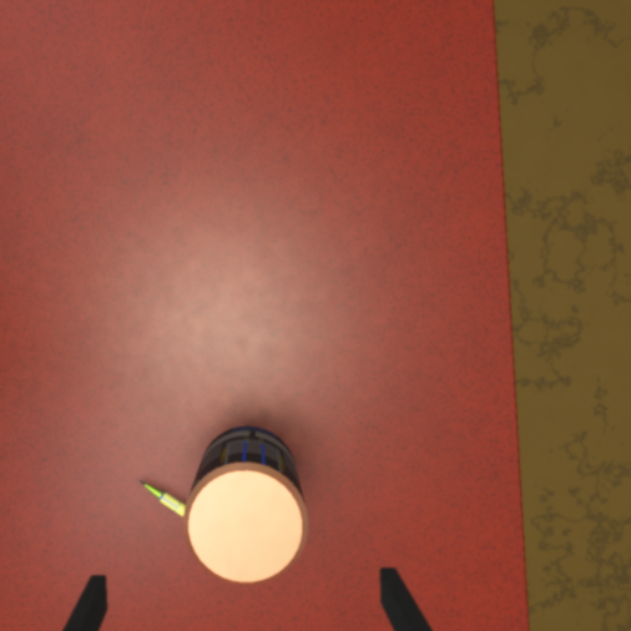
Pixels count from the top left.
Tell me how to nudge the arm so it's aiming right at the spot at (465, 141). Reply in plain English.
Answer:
You point straight at the spot at (465, 141) after moving 17 centimetres to the right and 18 centimetres up.
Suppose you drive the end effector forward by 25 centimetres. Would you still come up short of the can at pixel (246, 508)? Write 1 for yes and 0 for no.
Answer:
0
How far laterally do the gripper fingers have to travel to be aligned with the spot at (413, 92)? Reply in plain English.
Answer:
Compared with the fingertips, the spot at (413, 92) sits off to the side by 13 centimetres to the right.
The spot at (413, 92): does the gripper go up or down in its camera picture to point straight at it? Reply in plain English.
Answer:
In the camera picture, the jaws need to travel toward the spot at (413, 92) by going up.
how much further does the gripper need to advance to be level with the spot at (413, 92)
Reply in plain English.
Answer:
The gripper's remaining advance to be level with the spot at (413, 92) is 30 centimetres.
